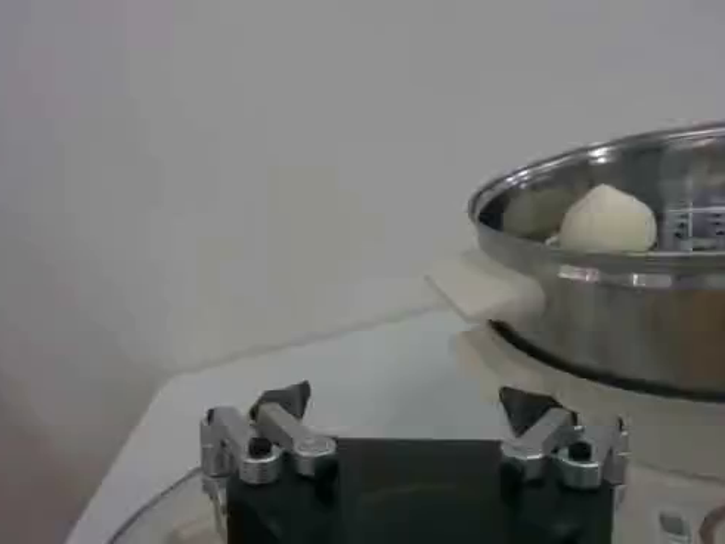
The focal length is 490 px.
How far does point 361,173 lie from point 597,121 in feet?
1.038

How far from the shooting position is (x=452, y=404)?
0.503 metres

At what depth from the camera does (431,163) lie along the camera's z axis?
2.090 ft

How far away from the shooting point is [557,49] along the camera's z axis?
589 mm

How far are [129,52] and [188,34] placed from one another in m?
0.074

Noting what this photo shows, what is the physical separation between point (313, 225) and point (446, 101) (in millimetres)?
236

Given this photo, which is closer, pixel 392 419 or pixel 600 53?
pixel 392 419

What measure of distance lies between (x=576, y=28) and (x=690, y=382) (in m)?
0.521

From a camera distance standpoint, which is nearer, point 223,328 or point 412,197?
point 412,197

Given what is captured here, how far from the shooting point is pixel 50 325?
2.327 feet

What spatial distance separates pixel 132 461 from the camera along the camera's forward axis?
0.563 meters

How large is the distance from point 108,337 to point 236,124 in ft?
1.195

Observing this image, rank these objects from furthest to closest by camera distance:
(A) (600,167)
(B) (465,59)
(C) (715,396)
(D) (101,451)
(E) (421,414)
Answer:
1. (D) (101,451)
2. (B) (465,59)
3. (E) (421,414)
4. (A) (600,167)
5. (C) (715,396)

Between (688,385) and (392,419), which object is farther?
(392,419)

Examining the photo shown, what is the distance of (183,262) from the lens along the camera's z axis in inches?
26.77

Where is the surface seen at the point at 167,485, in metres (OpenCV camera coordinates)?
(-0.199, 0.219, 0.506)

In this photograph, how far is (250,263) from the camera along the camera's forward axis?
26.83 inches

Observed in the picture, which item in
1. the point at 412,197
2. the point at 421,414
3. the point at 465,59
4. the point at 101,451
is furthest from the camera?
the point at 101,451

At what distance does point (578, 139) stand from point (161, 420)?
650mm

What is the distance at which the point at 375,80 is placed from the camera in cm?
59.9

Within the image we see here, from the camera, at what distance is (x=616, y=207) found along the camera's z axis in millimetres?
372

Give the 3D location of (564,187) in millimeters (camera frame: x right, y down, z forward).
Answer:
(180, -75, 425)

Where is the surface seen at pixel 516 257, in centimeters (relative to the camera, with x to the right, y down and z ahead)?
(8.3, -0.8, 26.1)
